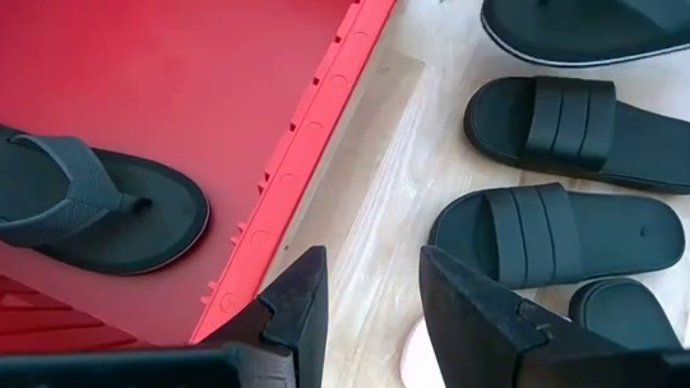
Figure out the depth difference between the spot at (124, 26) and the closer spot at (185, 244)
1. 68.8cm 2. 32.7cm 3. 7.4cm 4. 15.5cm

3

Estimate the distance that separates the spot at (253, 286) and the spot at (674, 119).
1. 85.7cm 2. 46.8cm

2

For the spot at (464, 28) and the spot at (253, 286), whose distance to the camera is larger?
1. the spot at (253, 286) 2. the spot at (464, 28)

2

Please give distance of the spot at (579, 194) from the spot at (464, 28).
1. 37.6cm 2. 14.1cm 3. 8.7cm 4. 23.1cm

4

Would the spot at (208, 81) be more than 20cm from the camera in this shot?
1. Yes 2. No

1

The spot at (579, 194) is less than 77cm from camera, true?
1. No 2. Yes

2

